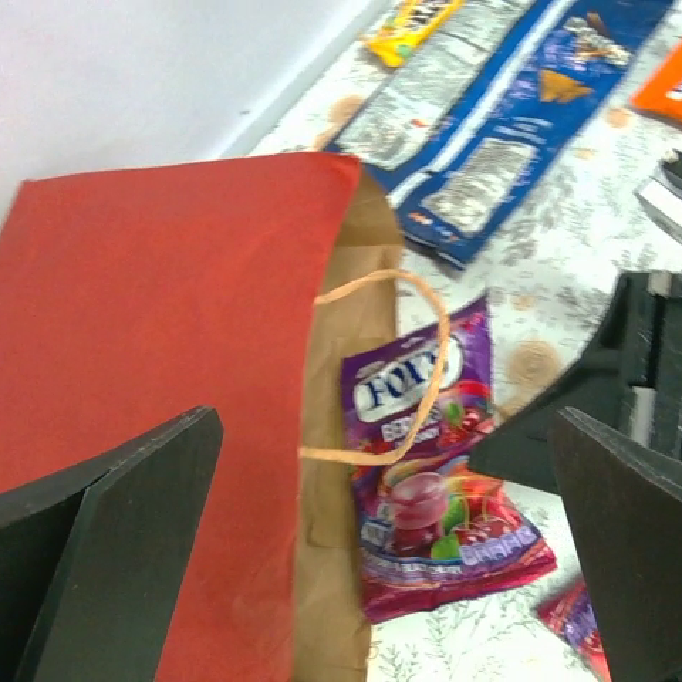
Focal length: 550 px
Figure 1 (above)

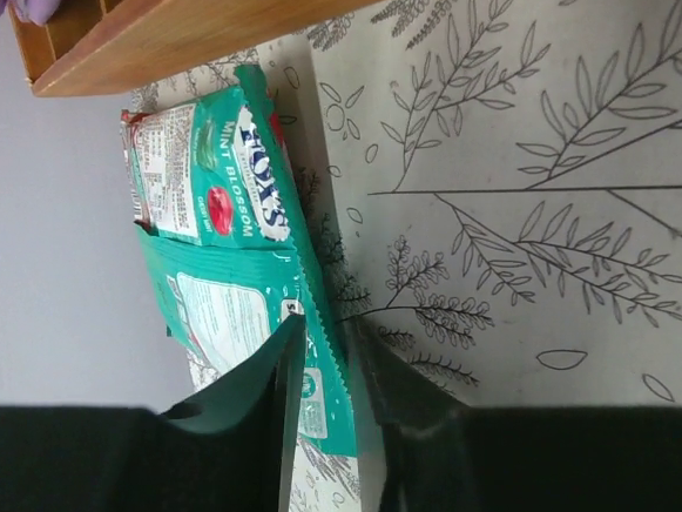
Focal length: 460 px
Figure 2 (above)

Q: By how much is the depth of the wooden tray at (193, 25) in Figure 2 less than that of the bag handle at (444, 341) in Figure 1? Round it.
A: 20 cm.
